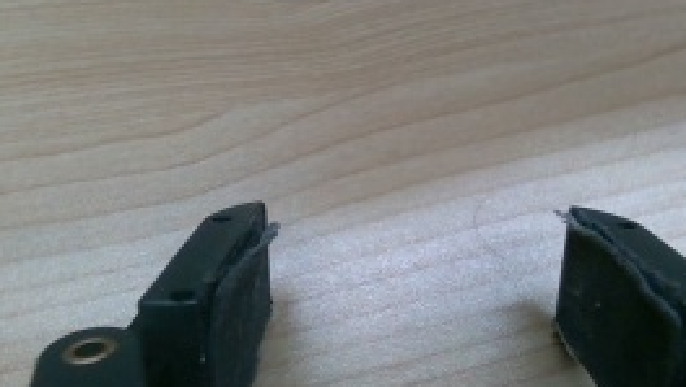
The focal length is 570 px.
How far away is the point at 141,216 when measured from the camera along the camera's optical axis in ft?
0.394

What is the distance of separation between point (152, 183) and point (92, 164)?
0.049 feet

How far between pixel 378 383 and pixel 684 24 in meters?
0.127

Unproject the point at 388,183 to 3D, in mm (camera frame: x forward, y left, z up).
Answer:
(124, -10, 2)

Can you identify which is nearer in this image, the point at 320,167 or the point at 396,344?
the point at 396,344

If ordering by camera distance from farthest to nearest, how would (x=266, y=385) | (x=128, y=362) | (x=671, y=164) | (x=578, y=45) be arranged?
1. (x=578, y=45)
2. (x=671, y=164)
3. (x=266, y=385)
4. (x=128, y=362)

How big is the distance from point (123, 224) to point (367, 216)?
5.1 cm

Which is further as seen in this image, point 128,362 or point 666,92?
point 666,92

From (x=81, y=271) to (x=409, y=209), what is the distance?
6.8 centimetres

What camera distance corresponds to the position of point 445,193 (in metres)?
0.122

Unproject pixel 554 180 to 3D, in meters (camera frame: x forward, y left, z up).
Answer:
(0.124, -0.047, 0.003)

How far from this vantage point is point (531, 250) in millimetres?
115

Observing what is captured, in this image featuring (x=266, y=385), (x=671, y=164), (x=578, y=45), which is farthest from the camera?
(x=578, y=45)

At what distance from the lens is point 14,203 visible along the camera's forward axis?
122 mm

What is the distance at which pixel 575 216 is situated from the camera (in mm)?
89

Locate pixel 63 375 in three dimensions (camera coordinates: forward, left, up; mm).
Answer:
(59, 29, -19)

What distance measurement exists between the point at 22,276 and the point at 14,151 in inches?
1.27

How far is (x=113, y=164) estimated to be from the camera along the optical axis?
5.01 inches

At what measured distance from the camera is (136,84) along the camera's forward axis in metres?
0.140

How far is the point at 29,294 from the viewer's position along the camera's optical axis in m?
0.111

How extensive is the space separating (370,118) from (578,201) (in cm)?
5.0

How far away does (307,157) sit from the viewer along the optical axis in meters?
0.128
